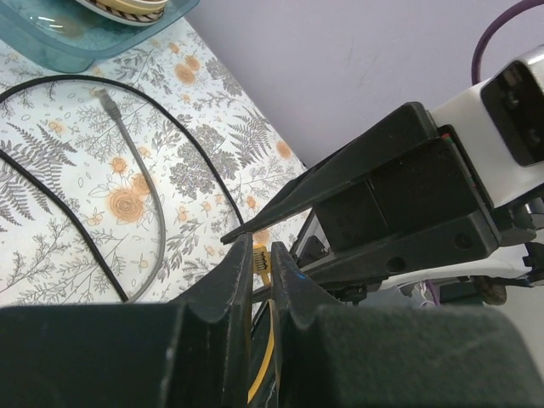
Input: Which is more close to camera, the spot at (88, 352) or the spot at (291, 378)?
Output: the spot at (88, 352)
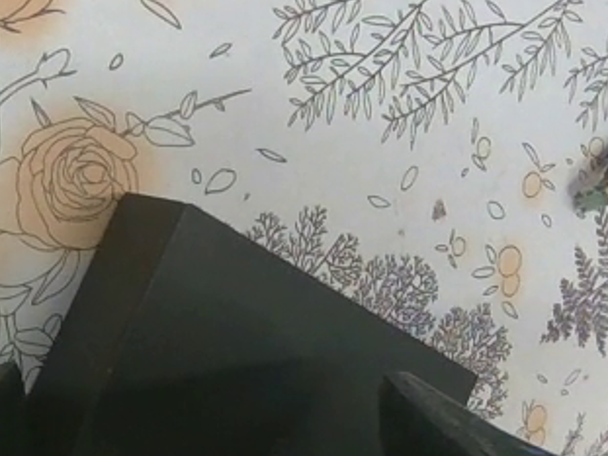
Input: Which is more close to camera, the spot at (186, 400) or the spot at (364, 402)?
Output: the spot at (186, 400)
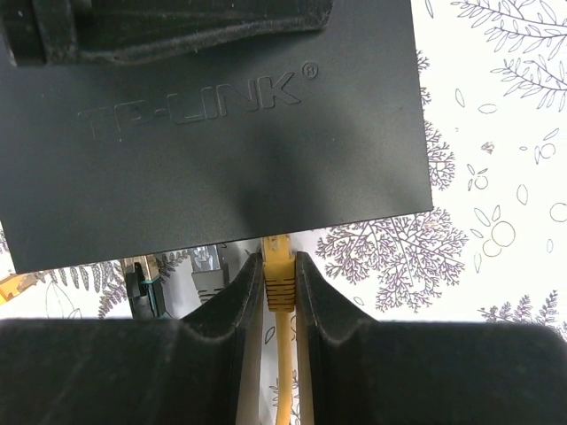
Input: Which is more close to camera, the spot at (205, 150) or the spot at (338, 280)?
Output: the spot at (205, 150)
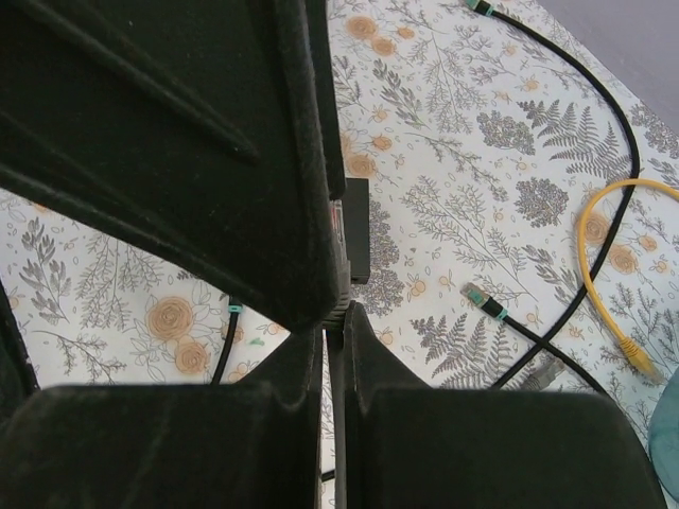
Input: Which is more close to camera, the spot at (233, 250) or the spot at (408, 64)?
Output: the spot at (233, 250)
